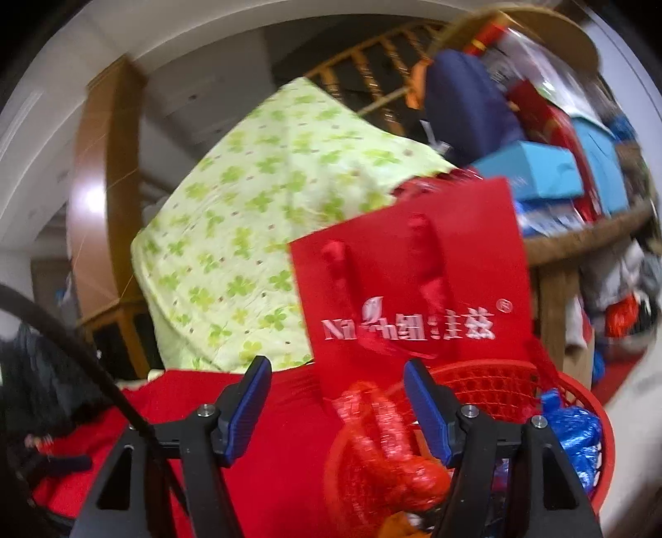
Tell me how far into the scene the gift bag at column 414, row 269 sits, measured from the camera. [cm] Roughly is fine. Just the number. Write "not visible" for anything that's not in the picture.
28

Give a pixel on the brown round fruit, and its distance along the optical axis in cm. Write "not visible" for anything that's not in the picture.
not visible

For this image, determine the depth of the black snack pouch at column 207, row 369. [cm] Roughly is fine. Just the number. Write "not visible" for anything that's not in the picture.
not visible

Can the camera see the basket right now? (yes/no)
yes

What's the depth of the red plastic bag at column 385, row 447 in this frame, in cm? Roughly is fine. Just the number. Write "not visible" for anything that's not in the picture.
18

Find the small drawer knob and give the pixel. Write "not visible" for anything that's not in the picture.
not visible

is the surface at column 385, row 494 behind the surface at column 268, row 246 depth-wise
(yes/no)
no

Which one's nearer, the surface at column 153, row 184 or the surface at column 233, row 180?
surface at column 233, row 180

